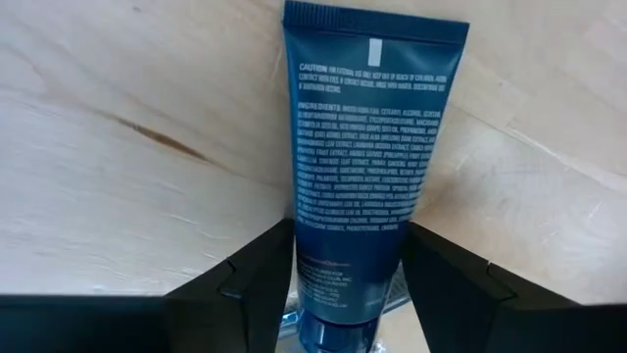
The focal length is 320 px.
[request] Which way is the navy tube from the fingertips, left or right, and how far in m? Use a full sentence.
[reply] The TCP must translate sideways to align with the navy tube, by 0.003 m to the right.
